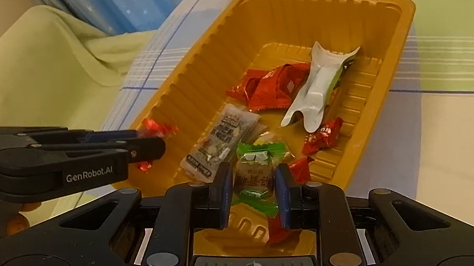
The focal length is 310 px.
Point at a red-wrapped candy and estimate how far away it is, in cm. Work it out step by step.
Location: (324, 137)
Edge pixels: (303, 154), (342, 124)
Apparent size = sqrt((342 - 303)^2 + (154 - 124)^2) = 49 px
Physical size: about 4.3 cm
Distance = focal length * physical size / apparent size = 310 * 4.3 / 49 = 27.2 cm
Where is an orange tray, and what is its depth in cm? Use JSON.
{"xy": [264, 28], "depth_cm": 38.0}
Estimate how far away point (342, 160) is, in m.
0.189
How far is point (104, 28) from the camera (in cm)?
118.7
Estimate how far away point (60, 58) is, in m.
1.068
